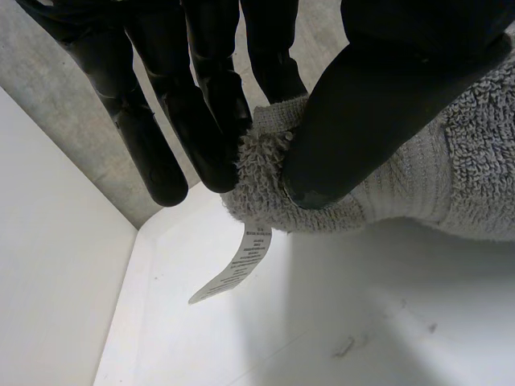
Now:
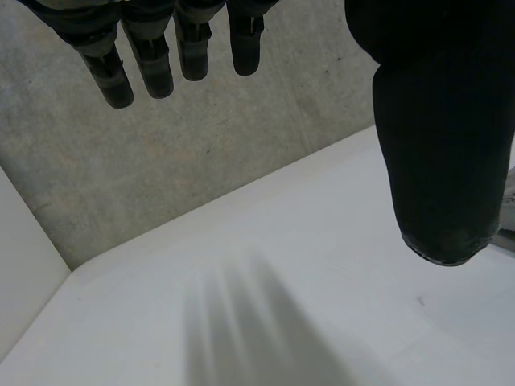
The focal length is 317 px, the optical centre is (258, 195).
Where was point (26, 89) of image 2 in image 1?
[62, 72]
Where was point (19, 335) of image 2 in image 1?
[121, 281]
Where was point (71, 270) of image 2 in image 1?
[137, 229]
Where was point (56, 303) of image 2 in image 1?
[139, 254]
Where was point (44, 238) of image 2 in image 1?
[109, 204]
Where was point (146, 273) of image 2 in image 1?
[211, 218]
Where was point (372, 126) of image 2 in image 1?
hidden
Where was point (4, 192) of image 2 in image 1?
[69, 170]
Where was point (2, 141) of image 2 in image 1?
[53, 124]
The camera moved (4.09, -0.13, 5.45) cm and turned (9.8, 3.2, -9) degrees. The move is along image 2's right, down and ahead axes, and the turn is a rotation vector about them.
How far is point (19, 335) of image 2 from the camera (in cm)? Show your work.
In image 1: (121, 281)
Lens distortion: small
Corrected for the turn = (121, 281) rotated by (-9.8, -3.2, 9) degrees = (73, 319)
Shift in x = 73 − 19 = 54 px
Pixels from centre = 73 − 258 = -185 px
Depth = (focal length × move right − pixels from centre × move ahead) ÷ shift = (317 × 4.09 − (-185) × 5.45) ÷ 54 = (1296.53 − (-1008.25)) ÷ 54 = 2304.78 ÷ 54 = 42.7 cm
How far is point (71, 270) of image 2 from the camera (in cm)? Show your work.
In image 1: (137, 229)
Lens distortion: small
Corrected for the turn = (137, 229) rotated by (-9.8, -3.2, 9) degrees = (104, 265)
Shift in x = 104 − 71 = 33 px
Pixels from centre = 104 − 258 = -154 px
Depth = (focal length × move right − pixels from centre × move ahead) ÷ shift = (317 × 4.09 − (-154) × 5.45) ÷ 33 = (1296.53 − (-839.3)) ÷ 33 = 2135.83 ÷ 33 = 64.7 cm
